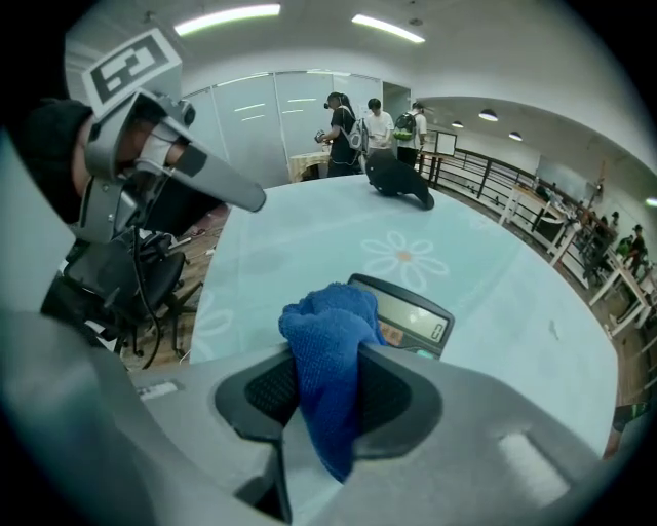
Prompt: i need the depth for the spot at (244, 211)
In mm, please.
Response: 456 mm

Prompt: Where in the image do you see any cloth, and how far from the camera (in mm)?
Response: (329, 344), 78 mm

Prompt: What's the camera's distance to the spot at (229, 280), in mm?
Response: 229 mm

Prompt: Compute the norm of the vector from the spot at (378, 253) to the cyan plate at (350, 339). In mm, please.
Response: I don't see the cyan plate anywhere in the frame.

